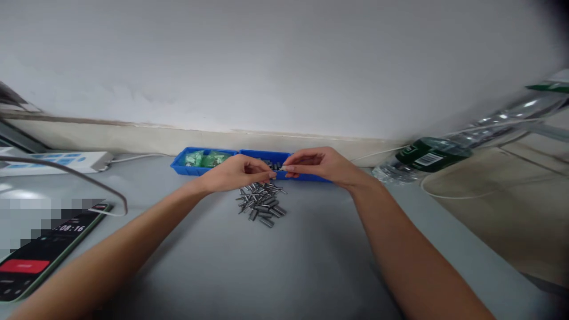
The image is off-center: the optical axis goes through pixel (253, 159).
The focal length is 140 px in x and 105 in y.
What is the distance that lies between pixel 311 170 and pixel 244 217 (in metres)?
0.183

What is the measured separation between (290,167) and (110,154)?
49.0 cm

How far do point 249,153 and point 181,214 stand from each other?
0.249 meters

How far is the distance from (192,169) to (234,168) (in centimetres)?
17.5

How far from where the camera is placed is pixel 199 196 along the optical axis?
0.207 metres

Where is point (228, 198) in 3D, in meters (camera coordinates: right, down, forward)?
(-0.057, 0.119, 0.318)

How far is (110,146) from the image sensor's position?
40.4 centimetres

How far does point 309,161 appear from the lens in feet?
0.914

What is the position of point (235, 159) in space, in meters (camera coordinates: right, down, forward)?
(-0.031, 0.001, 0.232)

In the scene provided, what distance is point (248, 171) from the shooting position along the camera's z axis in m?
0.284

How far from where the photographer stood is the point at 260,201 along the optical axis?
0.314m

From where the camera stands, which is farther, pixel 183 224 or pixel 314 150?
pixel 183 224

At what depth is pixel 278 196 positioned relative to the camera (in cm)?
33.2

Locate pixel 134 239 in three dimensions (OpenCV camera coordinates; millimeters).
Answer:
(-151, 134, 177)

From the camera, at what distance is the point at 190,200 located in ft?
0.660

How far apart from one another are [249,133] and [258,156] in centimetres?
9.4

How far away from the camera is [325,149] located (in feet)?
0.789

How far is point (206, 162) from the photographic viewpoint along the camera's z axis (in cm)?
35.8

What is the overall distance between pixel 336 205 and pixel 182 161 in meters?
0.400
